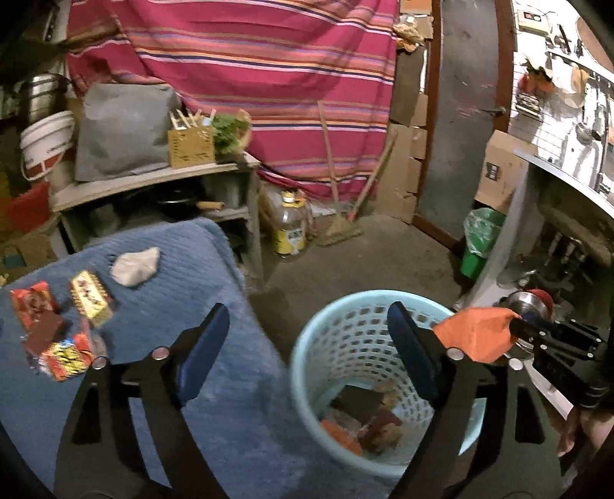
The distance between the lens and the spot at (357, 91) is 117.9 centimetres.
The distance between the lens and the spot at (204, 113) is 84.0 centimetres.
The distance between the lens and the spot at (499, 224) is 76.9 centimetres.
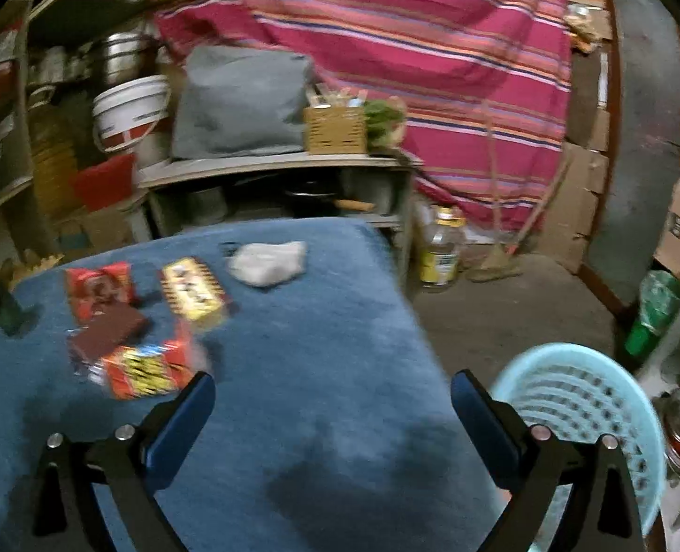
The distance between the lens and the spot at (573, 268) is 124.5 centimetres.
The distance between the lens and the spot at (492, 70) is 88.3 centimetres.
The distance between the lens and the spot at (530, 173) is 114.9 centimetres.
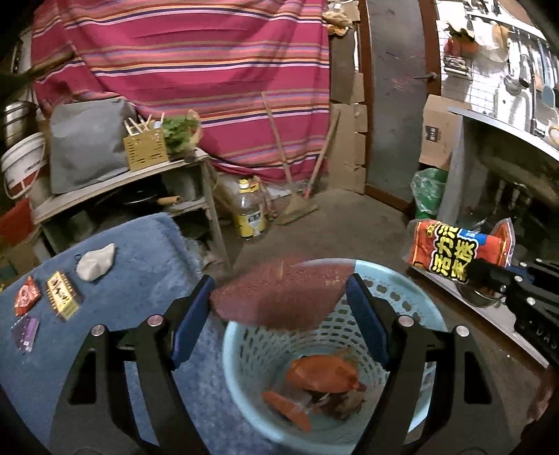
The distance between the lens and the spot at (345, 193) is 163.7 centimetres.
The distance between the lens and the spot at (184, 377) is 15.2 centimetres.
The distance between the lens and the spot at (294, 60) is 109.3 centimetres.
